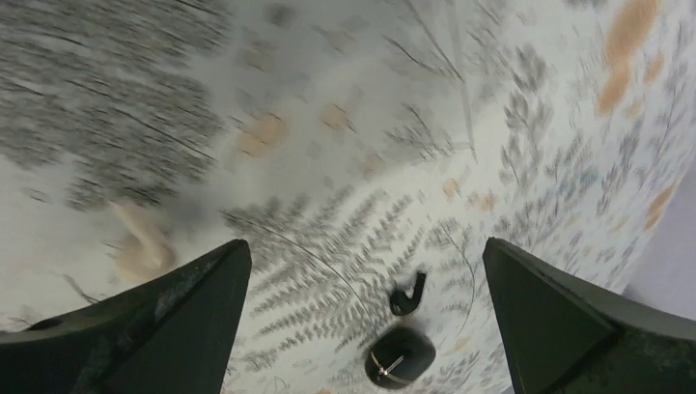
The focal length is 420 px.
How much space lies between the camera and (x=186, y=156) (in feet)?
0.437

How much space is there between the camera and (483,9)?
0.157m

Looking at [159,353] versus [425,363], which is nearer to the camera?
[159,353]

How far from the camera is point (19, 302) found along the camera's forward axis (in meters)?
0.134

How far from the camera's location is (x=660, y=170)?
36.5 cm

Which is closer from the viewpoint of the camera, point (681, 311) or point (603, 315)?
point (603, 315)

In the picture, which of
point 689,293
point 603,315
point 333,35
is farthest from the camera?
point 689,293

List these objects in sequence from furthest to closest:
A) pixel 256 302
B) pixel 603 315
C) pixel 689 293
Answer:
pixel 689 293, pixel 256 302, pixel 603 315

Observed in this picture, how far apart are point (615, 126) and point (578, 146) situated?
36mm

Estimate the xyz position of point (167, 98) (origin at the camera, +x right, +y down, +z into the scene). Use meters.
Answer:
(-0.051, -0.028, 0.120)

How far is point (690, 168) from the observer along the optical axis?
0.433 m

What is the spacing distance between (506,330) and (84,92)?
0.444ft

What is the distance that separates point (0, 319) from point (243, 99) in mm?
102

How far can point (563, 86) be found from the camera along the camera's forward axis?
21.3 cm

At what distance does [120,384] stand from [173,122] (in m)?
0.075

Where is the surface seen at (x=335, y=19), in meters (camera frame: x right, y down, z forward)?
(-0.004, -0.055, 0.130)

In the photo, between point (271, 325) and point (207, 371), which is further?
point (271, 325)

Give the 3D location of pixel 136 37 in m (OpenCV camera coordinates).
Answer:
(-0.053, -0.040, 0.107)

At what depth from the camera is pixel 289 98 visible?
0.139 meters

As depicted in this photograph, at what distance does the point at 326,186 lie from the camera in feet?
0.558

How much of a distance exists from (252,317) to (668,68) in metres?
0.297

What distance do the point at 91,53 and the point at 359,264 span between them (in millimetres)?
146

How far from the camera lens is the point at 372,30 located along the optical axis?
0.455 ft
